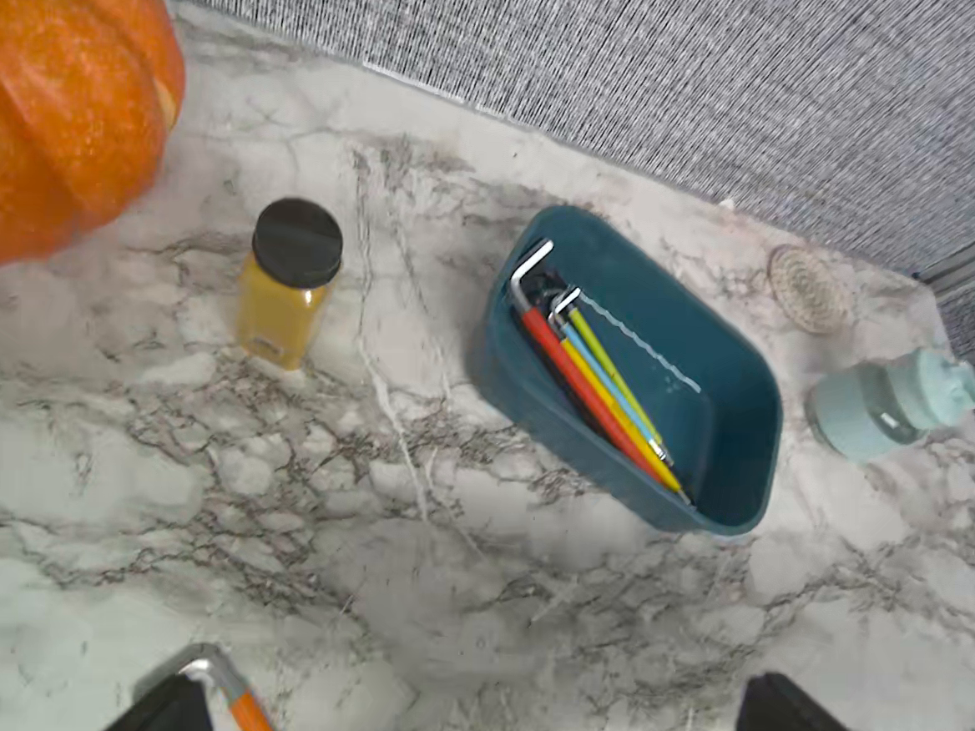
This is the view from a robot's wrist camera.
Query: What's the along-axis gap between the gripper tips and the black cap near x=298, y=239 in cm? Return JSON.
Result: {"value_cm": 21.1}
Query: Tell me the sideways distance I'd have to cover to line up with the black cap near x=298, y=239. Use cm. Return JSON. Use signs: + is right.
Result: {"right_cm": -8.0}
